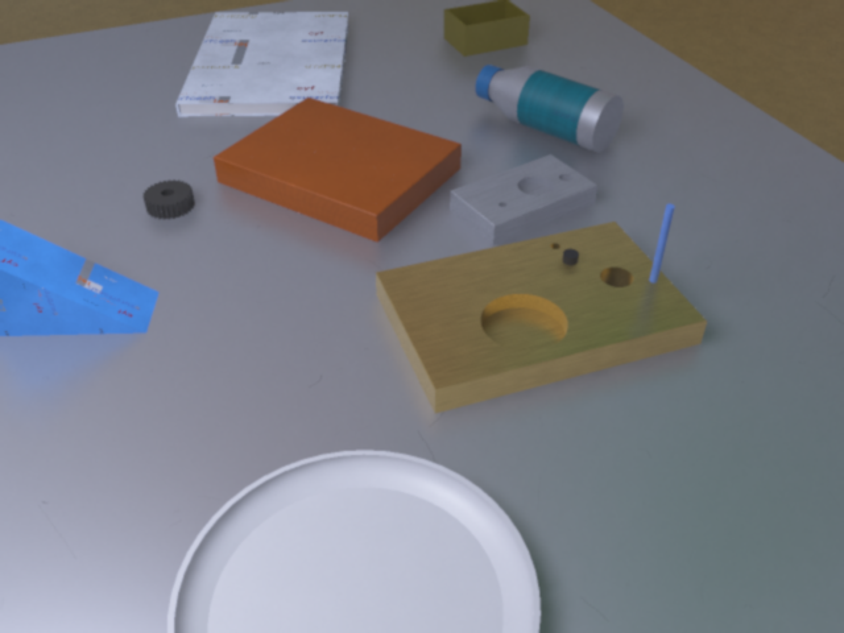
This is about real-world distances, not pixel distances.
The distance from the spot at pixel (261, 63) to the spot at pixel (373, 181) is 10.1 inches.
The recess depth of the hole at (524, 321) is 0.5 inches.
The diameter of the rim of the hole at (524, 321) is 2.1 inches.
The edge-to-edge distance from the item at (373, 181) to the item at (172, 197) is 1.0 inches.
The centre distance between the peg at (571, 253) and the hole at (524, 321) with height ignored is 2.8 inches.
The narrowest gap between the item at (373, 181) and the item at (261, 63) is 0.5 inches.
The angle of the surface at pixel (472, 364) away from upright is 90 degrees.
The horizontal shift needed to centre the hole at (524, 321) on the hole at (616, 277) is 3.1 inches.
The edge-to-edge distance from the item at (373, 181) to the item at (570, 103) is 3.0 inches.
